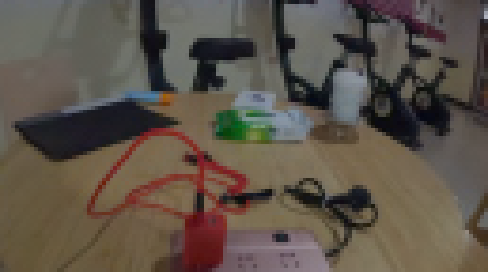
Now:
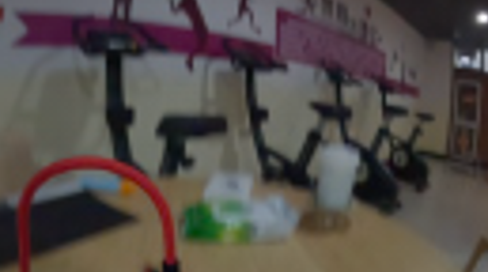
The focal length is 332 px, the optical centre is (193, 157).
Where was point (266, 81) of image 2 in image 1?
[294, 10]
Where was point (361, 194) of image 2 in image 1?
[381, 126]
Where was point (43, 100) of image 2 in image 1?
[78, 28]
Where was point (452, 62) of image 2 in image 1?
[480, 14]
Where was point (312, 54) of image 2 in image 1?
out of view
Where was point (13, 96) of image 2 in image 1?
[49, 25]
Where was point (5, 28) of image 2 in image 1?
out of view
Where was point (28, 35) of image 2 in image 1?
out of view
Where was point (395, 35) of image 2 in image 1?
out of view
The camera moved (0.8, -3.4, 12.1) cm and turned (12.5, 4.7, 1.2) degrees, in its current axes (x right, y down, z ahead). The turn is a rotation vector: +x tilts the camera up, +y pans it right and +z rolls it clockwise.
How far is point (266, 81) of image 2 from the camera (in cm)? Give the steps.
Match in image 1: (294, 10)
Lens distortion: too large to triangulate
Depth ≈ 287.3 cm
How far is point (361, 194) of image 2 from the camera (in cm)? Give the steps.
Match in image 1: (381, 126)
Lens distortion: too large to triangulate
Depth ≈ 311.2 cm
